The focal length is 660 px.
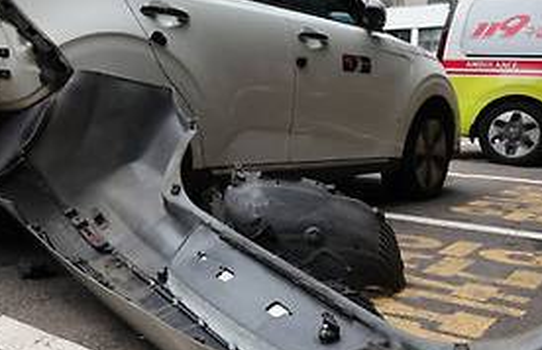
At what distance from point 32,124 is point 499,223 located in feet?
11.0

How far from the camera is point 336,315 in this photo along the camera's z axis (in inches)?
71.4

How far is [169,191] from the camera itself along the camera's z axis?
2561 millimetres

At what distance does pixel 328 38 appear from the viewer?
4.35 m

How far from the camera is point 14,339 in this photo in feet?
7.53

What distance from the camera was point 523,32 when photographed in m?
8.74

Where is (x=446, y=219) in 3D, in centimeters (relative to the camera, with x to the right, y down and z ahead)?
(122, 31, 491)

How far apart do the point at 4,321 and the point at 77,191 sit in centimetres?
61

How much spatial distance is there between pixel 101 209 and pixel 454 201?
3718 mm

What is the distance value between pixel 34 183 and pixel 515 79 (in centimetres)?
735

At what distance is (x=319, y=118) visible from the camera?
14.3 feet

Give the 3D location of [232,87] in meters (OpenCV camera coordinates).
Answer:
(-0.22, -0.48, 3.63)

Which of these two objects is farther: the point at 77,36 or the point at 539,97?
the point at 539,97

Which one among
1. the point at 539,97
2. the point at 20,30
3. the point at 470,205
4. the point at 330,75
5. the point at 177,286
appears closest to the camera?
the point at 177,286

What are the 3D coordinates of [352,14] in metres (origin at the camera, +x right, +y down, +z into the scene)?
(0.55, -1.12, 4.68)

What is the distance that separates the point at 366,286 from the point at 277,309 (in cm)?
116

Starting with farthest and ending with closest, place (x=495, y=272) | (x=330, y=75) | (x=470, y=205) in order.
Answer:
(x=470, y=205)
(x=330, y=75)
(x=495, y=272)

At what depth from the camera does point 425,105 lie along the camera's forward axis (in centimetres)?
555

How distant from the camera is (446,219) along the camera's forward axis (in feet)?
16.1

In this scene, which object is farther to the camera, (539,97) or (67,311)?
(539,97)

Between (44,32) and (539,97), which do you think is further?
(539,97)

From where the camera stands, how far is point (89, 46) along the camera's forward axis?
287cm

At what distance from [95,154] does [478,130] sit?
7.12m
